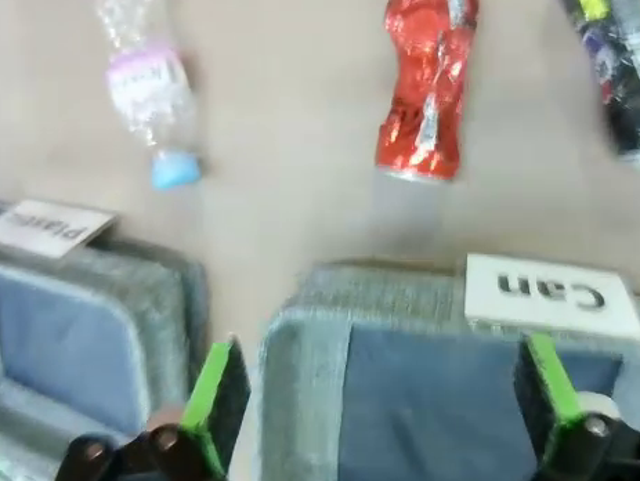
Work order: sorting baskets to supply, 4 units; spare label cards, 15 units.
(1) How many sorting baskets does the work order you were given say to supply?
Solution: The work order says to supply 4 units.
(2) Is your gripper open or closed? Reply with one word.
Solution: Open
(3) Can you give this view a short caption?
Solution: A robot gripper hovers near labelled fabric-lined baskets, with crushed drink containers lying on the surface beyond.
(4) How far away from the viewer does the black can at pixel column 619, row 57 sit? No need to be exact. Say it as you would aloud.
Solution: two hundred forty-four millimetres
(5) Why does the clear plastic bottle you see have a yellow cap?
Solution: Its cap is blue, not yellow.
